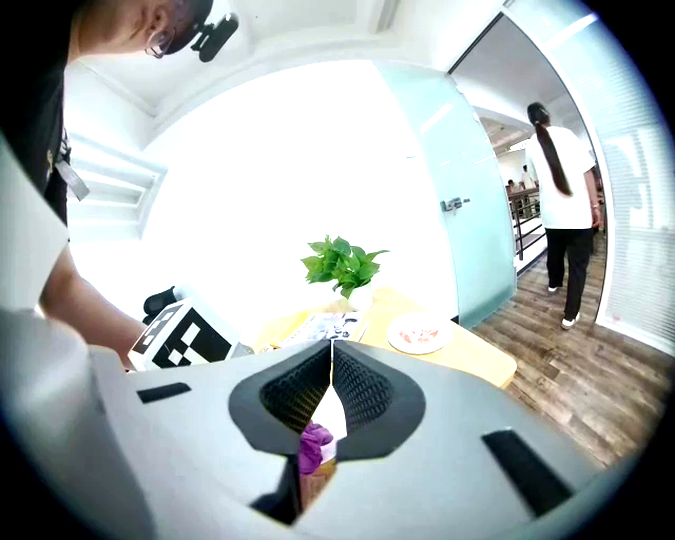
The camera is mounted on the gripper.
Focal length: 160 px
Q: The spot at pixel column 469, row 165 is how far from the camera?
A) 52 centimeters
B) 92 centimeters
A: B
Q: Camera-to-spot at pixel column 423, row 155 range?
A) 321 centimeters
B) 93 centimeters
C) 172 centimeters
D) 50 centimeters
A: B
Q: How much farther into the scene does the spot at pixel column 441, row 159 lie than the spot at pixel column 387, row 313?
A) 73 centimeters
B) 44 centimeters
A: B
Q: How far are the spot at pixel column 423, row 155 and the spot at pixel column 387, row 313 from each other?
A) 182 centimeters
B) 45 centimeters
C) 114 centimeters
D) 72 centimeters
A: C
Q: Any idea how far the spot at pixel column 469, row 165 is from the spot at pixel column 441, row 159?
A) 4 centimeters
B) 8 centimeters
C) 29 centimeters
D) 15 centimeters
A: C
